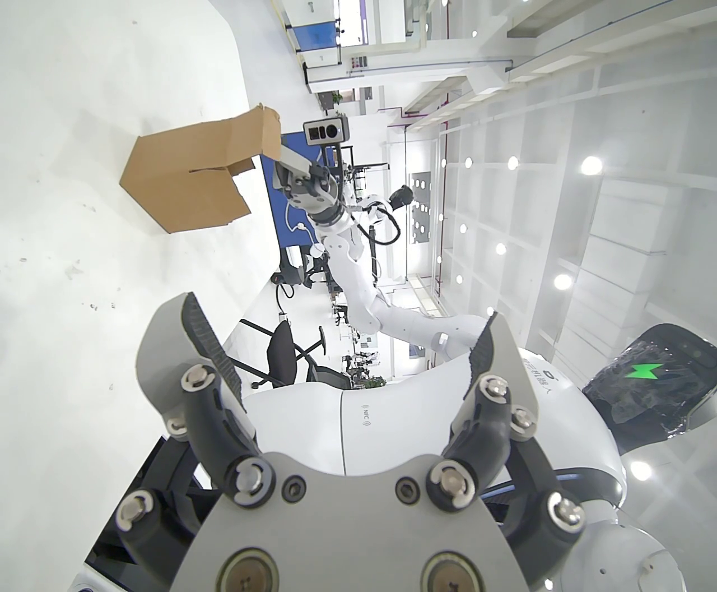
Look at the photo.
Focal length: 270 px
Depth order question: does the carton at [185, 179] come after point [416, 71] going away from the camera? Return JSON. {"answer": false}
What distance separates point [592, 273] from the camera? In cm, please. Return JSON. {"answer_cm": 361.6}
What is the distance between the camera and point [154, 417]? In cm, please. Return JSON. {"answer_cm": 28.9}
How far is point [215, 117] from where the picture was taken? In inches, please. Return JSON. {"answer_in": 19.4}
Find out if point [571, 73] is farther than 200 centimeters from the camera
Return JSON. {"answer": true}
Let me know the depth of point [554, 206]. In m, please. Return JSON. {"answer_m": 3.804}
